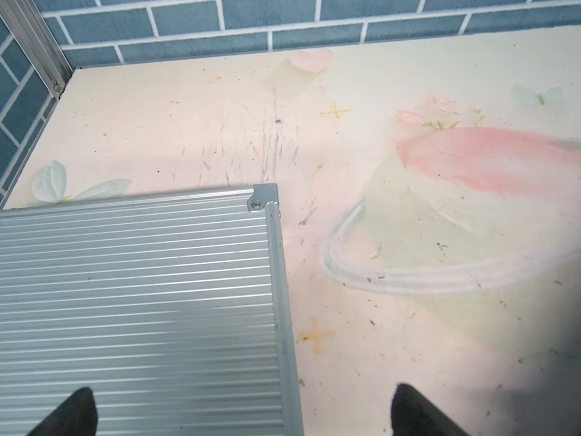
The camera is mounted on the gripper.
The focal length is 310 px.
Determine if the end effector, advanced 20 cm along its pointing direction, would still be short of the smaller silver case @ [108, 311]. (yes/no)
no
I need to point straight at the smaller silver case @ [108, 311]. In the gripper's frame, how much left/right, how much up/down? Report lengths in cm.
left by 9.9 cm, down by 7.5 cm
